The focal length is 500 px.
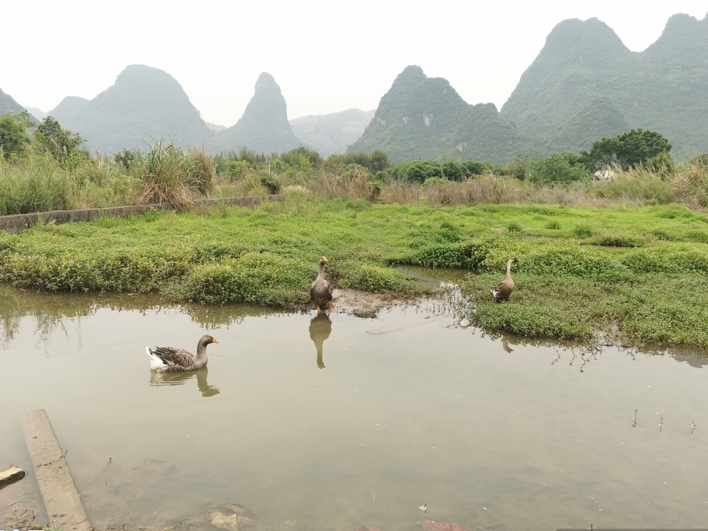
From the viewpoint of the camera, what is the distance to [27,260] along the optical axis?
330 inches

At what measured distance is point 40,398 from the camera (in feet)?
15.4

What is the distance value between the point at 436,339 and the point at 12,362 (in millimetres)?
4977

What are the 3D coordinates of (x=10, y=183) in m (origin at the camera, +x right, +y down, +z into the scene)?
(-7.88, -1.88, 11.49)

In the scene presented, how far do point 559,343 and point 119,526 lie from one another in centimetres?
531

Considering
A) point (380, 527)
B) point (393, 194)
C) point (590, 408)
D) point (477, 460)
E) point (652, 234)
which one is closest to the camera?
point (380, 527)

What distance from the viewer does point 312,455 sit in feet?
12.9

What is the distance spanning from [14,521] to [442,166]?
31.5 m

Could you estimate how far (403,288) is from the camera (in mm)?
8673

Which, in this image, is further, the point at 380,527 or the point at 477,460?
the point at 477,460

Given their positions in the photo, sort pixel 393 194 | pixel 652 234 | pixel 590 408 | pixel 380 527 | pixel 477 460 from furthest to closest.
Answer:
pixel 393 194 > pixel 652 234 > pixel 590 408 > pixel 477 460 > pixel 380 527

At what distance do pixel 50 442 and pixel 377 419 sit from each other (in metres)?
2.62

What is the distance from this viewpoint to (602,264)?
944cm

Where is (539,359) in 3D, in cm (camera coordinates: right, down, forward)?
(220, 112, 595)

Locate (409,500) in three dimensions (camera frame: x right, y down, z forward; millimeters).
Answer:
(383, 1622, 3457)

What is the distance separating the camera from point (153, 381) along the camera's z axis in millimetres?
5148

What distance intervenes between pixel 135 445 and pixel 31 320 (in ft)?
13.3

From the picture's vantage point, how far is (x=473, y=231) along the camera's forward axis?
13.4m

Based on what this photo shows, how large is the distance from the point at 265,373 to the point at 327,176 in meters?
18.0

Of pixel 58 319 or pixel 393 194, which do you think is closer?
pixel 58 319

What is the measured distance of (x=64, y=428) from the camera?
4.19m

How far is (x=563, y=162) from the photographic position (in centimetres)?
3099

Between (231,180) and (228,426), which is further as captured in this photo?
(231,180)
